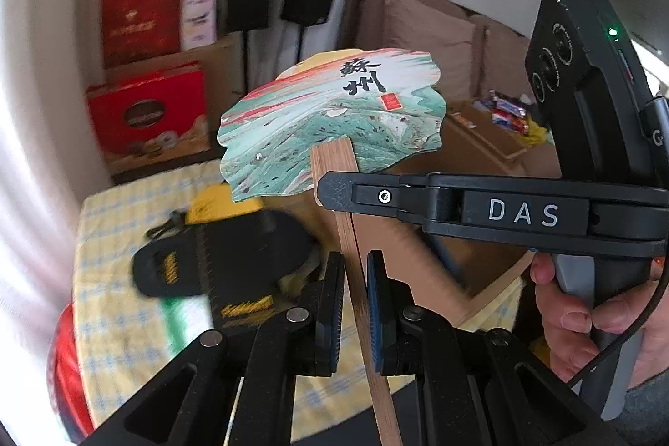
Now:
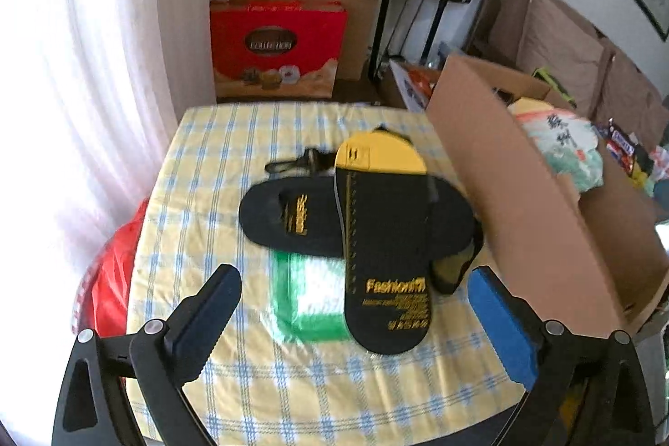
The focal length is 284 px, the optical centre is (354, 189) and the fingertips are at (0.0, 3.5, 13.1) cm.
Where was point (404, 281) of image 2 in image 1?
[254, 301]
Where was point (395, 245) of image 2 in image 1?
[241, 274]
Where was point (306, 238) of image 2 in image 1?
[179, 285]
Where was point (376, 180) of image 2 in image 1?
[222, 226]
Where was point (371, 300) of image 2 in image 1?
[229, 323]
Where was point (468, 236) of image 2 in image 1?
[306, 252]
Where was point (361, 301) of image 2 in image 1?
[222, 325]
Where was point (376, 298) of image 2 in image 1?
[232, 320]
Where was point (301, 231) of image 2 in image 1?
[173, 281]
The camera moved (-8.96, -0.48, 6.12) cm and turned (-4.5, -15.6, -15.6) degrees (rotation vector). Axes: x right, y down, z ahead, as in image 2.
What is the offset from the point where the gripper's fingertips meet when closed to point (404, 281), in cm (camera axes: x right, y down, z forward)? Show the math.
Same point in image 1: (254, 301)
Lens distortion: too large to triangulate
Depth ≈ 21.3 cm
Right of the camera ≈ 4.0 cm
Down from the camera ≈ 7.2 cm
Offset = (right, down, depth) - fingertips = (4.0, 7.2, 21.3) - (0.0, 3.5, 13.1) = (4.0, 3.7, 8.2) cm
Is that point where the fingertips would close? no
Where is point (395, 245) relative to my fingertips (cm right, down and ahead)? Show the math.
Same point in image 1: (241, 274)
Lens distortion: too large to triangulate
Depth ≈ 22.9 cm
Right of the camera = (x - centre x) · depth / focal length = (395 - 354) · 22.9 / 284 = 3.3 cm
Down from the camera = (y - centre y) · depth / focal length = (245 - 189) · 22.9 / 284 = 4.5 cm
Offset = (right, down, depth) - fingertips = (3.3, 4.5, 22.9) - (0.0, 3.5, 13.1) = (3.3, 1.0, 9.8) cm
Is that point where the fingertips would close? no
